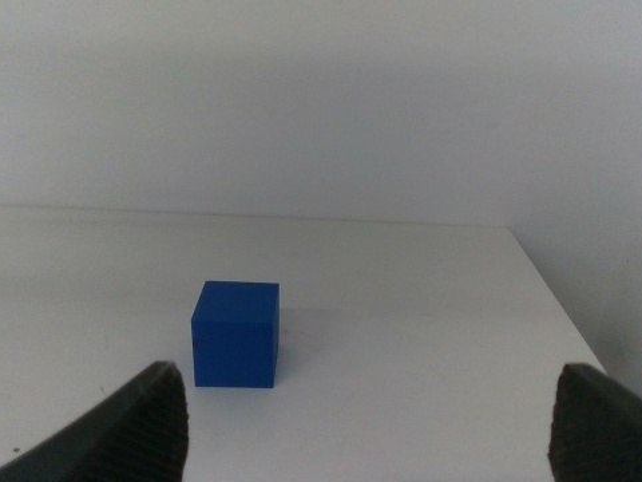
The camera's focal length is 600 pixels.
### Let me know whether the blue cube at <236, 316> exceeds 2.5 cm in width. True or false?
True

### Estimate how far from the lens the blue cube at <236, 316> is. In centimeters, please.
Maybe 37.6 cm.

